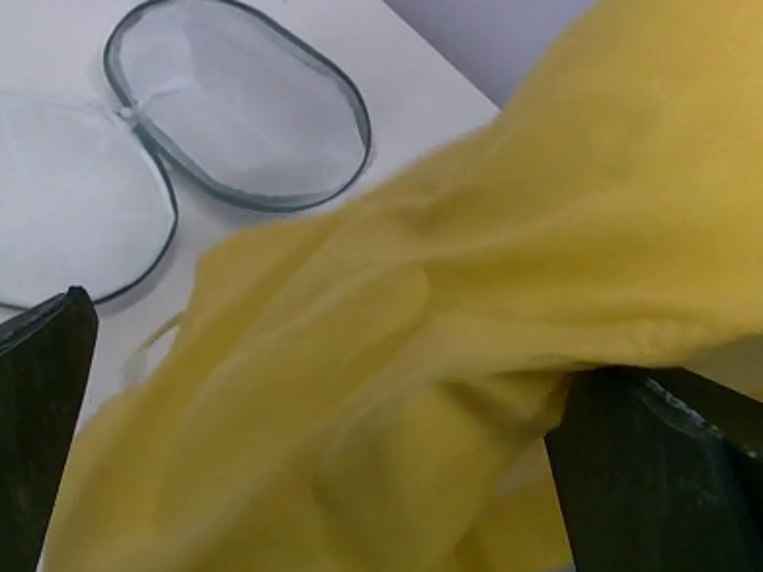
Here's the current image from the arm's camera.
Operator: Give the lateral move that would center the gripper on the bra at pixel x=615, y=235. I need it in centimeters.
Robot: Just about 4.7 centimeters to the right.
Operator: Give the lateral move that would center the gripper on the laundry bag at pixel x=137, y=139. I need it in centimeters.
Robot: Just about 14.3 centimeters to the left.
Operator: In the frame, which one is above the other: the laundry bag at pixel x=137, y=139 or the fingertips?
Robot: In the frame, the laundry bag at pixel x=137, y=139 is above the fingertips.
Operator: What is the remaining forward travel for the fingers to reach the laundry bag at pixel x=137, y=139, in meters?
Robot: Approximately 0.311 meters.
